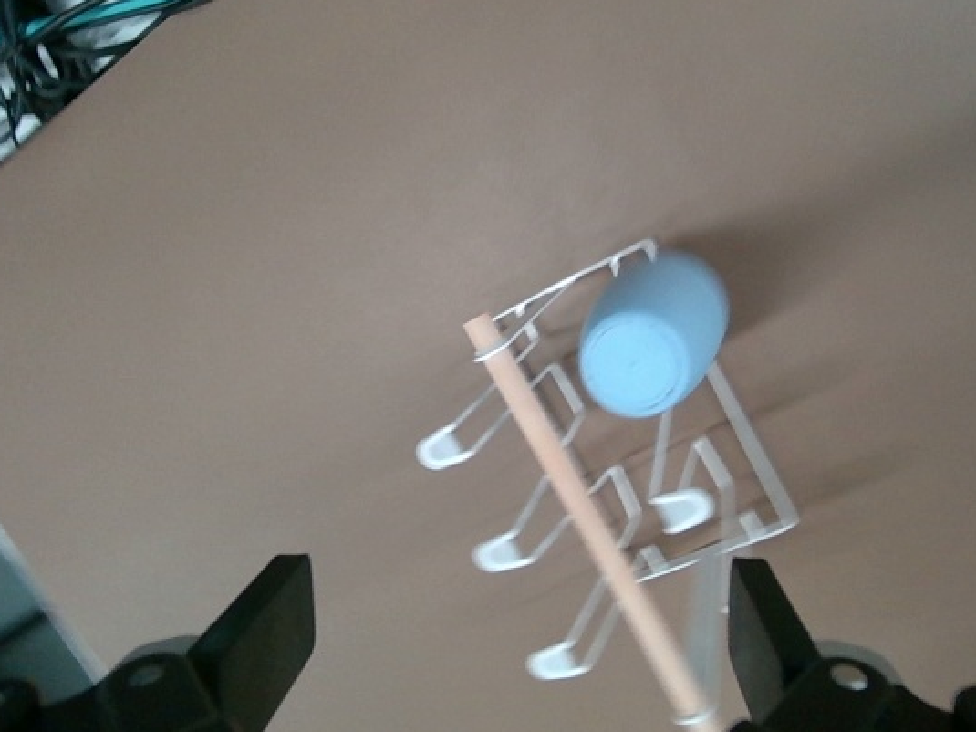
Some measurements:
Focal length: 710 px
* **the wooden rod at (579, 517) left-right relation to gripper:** right
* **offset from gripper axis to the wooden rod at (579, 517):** 0.7 in to the right, 1.8 in down
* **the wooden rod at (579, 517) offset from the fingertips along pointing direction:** 7.2 in
